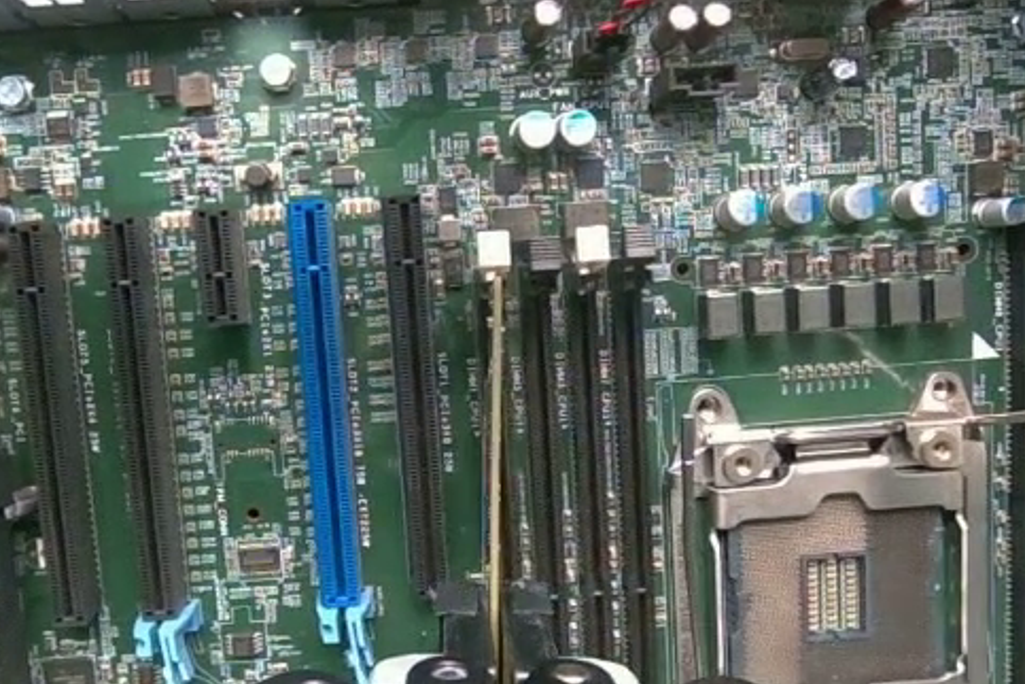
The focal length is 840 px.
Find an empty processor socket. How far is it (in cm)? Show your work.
Pixel: (826, 563)
Endpoints: (715, 570), (963, 556)
Size in the image = sqrt((963 - 715)^2 + (570 - 556)^2) = 248 px
Actual size ≈ 6.0 cm
Depth = focal length * actual size / size in the image = 840 * 6.0 / 248 = 20.3 cm
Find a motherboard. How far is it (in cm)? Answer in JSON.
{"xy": [257, 534], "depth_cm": 19.5}
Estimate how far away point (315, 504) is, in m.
0.19
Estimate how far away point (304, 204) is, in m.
0.18
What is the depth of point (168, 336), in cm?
19.1
